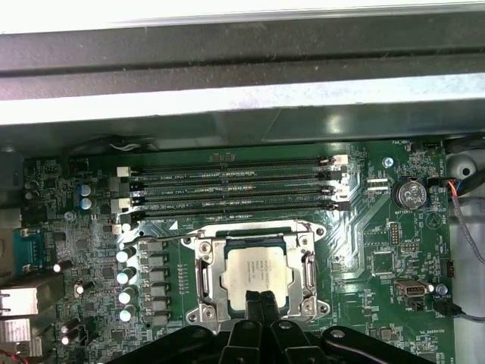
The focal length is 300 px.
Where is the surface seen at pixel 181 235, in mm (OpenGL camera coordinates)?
(-42, -34, -207)

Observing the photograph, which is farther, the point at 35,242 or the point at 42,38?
the point at 35,242

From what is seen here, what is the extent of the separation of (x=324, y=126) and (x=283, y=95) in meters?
0.103

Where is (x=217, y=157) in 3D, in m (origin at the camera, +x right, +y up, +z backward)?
(-0.018, 0.019, -0.212)

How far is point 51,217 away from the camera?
21.1cm

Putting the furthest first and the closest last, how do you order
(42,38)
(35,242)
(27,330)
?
(35,242)
(27,330)
(42,38)

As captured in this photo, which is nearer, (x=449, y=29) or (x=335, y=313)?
(x=449, y=29)

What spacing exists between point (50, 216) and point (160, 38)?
198mm

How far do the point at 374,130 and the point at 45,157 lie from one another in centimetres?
21.8

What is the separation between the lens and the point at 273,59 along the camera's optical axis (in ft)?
0.208

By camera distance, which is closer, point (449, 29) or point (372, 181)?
point (449, 29)

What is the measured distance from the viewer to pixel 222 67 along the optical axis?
6.3 centimetres

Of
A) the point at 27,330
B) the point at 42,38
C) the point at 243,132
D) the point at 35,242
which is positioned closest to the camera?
the point at 42,38

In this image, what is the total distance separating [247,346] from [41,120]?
0.082 meters

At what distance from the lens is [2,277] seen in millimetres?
188

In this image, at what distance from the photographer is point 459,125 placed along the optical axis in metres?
0.181

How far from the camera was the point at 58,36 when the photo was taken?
0.061 m

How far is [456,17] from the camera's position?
0.207 ft

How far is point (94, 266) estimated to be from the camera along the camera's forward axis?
0.212 meters

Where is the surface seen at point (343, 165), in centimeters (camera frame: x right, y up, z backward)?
(6.8, 1.4, -20.2)

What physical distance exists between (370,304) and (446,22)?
0.201 meters

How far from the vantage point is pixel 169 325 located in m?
0.213
